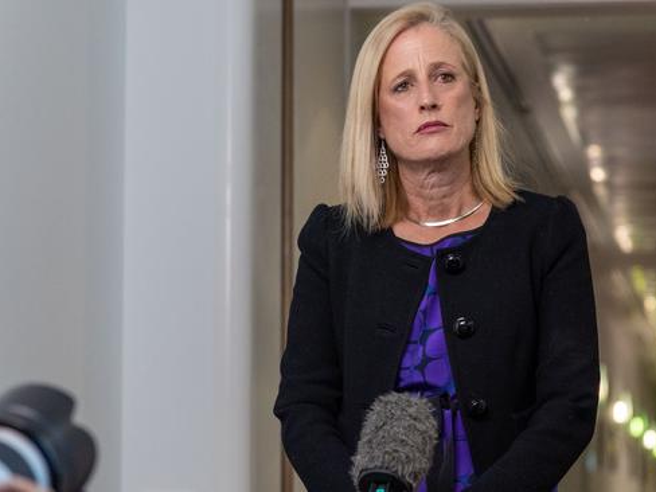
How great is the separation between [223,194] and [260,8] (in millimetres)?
462

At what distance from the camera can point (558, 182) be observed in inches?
436

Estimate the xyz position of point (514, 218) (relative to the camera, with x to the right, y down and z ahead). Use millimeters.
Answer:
(249, -37, 2115)

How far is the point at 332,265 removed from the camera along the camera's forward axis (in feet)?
7.11

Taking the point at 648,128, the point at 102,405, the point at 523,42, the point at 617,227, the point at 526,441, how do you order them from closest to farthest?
the point at 526,441 < the point at 102,405 < the point at 523,42 < the point at 648,128 < the point at 617,227

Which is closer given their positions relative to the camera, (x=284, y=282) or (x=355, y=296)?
(x=355, y=296)

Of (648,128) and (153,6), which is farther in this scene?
(648,128)

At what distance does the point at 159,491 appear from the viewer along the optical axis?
3.62 m

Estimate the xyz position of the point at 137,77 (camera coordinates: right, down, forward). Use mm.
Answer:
(-447, -397, 3734)

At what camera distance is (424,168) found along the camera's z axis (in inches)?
84.4

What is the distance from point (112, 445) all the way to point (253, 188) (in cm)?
67

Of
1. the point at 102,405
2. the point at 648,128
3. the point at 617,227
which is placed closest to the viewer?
the point at 102,405

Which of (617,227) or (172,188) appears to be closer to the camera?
(172,188)

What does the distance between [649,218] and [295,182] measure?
9.65 metres

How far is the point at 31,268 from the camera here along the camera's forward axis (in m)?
3.06

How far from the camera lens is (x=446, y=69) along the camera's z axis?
218 cm

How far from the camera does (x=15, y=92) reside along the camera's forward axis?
298cm

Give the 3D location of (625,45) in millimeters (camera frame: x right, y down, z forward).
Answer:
(1423, -961, 7531)

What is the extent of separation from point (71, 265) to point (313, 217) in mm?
1238

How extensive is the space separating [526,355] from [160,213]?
179 cm

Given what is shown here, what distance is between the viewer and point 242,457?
361 centimetres

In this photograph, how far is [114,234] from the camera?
145 inches

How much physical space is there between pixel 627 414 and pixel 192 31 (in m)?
17.3
